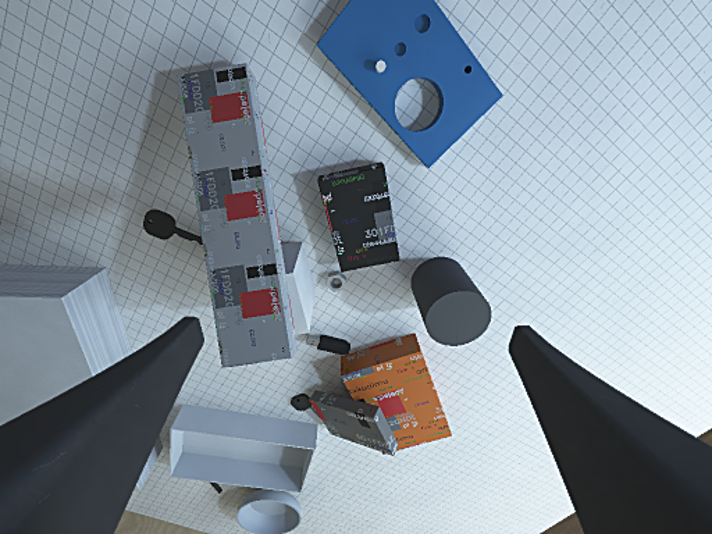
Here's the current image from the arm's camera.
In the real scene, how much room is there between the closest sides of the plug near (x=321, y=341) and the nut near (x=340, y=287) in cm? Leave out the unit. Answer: 5.4
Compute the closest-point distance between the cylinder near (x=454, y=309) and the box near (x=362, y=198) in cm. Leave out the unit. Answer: 2.5
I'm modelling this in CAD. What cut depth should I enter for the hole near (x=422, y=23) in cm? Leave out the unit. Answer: 0.4
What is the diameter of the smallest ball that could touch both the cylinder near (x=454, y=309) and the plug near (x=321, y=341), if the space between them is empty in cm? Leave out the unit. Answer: 8.1
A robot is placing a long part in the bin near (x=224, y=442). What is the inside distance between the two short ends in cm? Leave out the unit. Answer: 14.7
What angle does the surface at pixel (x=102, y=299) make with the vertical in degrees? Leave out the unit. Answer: 0
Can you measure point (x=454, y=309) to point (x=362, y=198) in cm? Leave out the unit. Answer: 10.8
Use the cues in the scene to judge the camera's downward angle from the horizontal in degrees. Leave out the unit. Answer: 64
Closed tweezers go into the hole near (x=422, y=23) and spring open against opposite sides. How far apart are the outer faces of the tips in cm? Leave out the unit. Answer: 1.0
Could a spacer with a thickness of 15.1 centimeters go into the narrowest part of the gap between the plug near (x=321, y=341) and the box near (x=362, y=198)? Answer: No.
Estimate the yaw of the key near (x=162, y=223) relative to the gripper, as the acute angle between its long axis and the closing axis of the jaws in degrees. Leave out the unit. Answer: 25
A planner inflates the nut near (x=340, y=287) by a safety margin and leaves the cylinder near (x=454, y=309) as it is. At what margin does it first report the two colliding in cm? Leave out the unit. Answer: 6.0
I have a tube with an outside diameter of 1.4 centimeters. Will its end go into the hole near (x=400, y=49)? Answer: No.
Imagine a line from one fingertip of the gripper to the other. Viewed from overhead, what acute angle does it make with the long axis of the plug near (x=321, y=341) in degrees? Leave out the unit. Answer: 17
